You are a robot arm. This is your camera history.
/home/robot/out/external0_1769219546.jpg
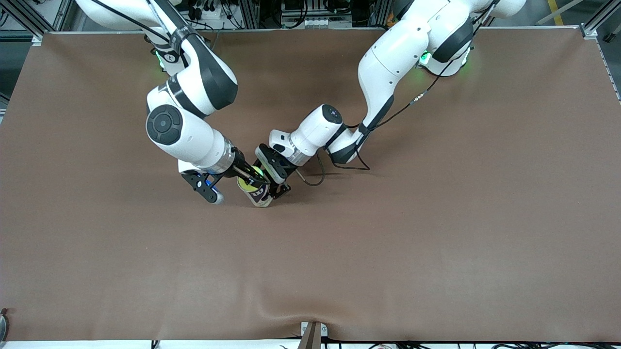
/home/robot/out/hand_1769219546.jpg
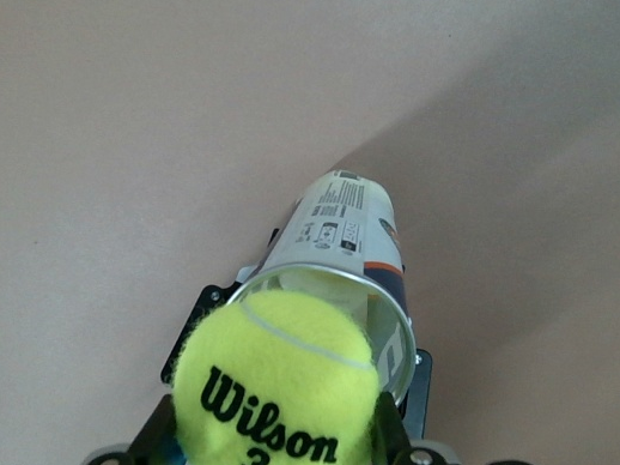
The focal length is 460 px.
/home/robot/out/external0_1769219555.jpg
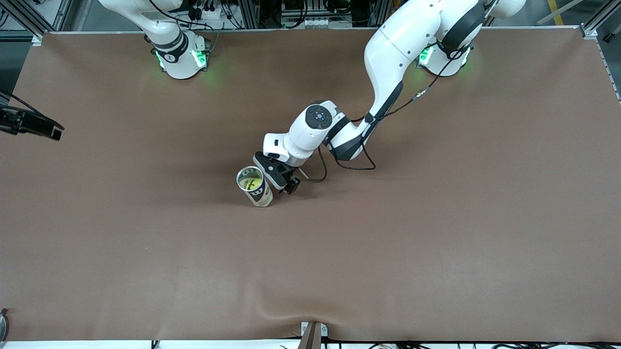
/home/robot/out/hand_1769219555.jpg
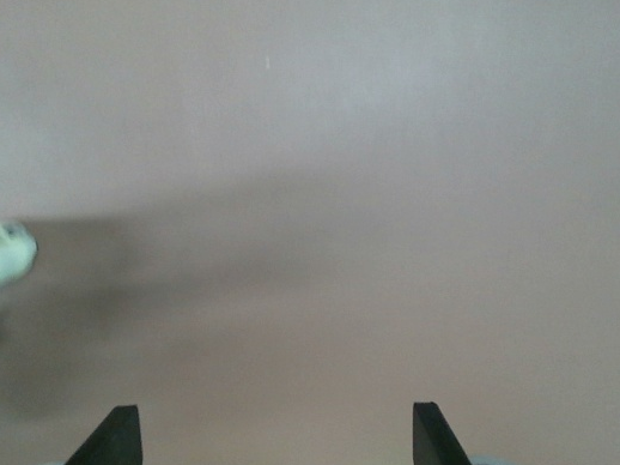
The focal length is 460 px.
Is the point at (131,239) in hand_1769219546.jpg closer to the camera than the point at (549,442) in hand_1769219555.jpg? yep
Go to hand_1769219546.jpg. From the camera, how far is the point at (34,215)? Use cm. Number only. 40
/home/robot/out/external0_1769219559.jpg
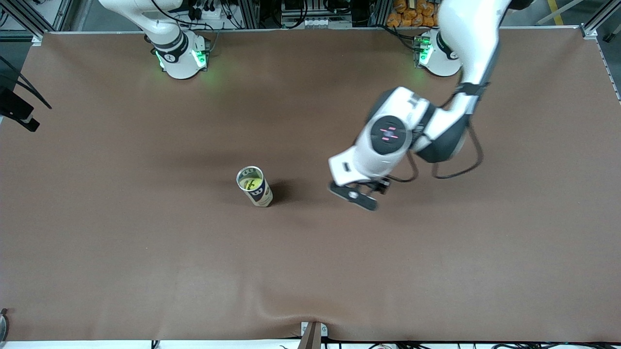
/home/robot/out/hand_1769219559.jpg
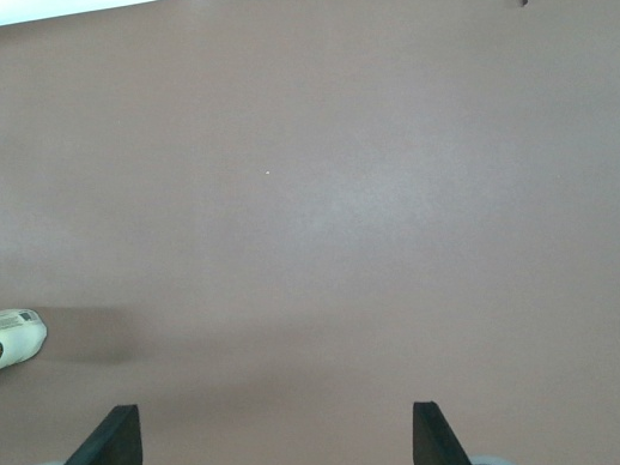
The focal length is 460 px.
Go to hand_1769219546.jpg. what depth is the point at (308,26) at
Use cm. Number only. 33
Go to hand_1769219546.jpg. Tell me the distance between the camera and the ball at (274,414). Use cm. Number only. 12
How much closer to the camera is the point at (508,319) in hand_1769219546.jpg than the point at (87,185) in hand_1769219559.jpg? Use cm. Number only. 28
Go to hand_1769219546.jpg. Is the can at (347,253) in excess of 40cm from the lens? nope
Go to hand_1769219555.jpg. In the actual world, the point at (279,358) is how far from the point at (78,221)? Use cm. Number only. 33
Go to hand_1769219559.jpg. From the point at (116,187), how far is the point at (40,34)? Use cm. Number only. 25
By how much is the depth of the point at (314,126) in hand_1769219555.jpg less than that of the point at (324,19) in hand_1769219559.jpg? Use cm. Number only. 9
